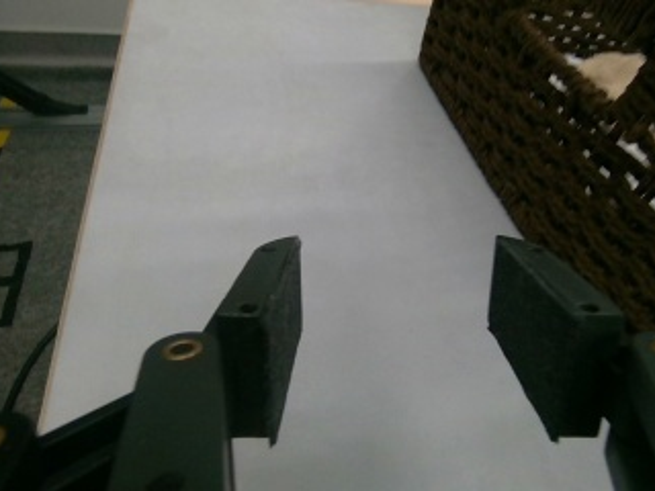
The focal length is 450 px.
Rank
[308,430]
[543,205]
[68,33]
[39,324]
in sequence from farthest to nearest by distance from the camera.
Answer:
[68,33] → [39,324] → [543,205] → [308,430]

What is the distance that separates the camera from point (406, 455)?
154mm

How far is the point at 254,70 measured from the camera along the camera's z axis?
297 millimetres

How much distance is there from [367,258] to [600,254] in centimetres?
9.9

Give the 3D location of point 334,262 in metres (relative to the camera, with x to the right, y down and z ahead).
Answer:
(0.004, 0.008, 0.204)

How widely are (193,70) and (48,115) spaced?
3.411 feet

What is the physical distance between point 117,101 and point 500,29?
215 millimetres

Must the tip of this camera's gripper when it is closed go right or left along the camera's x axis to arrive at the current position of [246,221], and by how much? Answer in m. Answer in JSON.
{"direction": "left", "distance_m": 0.054}

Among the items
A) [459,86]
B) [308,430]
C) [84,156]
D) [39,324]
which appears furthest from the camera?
[84,156]

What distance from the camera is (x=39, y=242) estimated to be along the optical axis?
2.963 feet

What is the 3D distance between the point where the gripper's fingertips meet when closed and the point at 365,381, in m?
0.072

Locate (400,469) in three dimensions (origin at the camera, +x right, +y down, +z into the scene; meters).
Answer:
(0.025, 0.077, 0.151)

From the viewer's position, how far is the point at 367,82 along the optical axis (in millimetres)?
302

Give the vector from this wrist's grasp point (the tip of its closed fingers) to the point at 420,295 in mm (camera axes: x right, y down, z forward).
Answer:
(26, 15, 84)

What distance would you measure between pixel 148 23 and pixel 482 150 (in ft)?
0.824

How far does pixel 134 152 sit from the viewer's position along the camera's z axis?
0.780ft

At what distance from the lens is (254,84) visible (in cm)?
28.7

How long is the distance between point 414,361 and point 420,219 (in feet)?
0.257

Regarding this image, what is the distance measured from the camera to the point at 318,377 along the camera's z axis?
16.9cm

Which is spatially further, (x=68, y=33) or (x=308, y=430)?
(x=68, y=33)

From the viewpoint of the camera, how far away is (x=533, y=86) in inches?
7.96

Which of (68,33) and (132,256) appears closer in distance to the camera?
(132,256)

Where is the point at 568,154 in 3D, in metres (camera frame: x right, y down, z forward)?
(0.105, -0.040, 0.188)

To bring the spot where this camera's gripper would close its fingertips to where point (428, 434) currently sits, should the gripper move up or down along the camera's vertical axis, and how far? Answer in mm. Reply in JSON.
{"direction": "down", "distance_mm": 61}

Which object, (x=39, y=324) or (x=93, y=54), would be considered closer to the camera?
(x=39, y=324)

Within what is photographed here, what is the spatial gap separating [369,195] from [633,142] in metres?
0.119

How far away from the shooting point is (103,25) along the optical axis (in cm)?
133.8
